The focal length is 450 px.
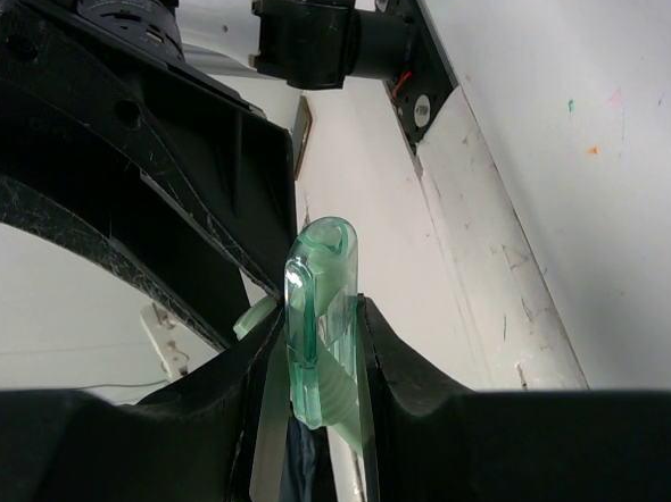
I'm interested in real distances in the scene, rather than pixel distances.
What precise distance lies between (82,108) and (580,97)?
0.837ft

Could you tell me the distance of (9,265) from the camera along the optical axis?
39.92 inches

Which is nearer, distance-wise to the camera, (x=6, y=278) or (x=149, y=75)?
(x=149, y=75)

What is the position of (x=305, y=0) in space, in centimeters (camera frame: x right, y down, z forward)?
(-2.6, -21.3, 37.8)

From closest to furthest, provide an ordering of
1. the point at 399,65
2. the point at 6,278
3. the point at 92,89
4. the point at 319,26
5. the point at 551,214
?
the point at 92,89 < the point at 551,214 < the point at 319,26 < the point at 399,65 < the point at 6,278

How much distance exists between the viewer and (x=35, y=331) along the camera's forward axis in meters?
1.048

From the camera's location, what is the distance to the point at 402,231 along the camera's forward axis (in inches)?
19.50

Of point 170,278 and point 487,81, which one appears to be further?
point 487,81

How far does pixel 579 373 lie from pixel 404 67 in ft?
1.040

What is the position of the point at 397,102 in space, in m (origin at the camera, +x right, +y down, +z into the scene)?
(0.065, -0.156, 0.471)

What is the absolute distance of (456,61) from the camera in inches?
14.79

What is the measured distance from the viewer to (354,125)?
0.622 meters

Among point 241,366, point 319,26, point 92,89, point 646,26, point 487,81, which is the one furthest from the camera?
point 319,26

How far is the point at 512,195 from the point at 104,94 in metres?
0.267

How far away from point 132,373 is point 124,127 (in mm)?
1116

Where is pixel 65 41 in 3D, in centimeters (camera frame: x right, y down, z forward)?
(-8.0, -6.2, 13.2)

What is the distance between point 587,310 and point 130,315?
1061mm

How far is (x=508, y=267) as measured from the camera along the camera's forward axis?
0.324 meters

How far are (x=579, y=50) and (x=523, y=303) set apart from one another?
164 millimetres

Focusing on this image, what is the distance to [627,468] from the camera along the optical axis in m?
0.030

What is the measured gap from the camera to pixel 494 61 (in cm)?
32.9

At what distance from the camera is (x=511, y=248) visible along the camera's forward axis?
322 mm

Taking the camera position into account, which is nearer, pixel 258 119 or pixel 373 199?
pixel 258 119
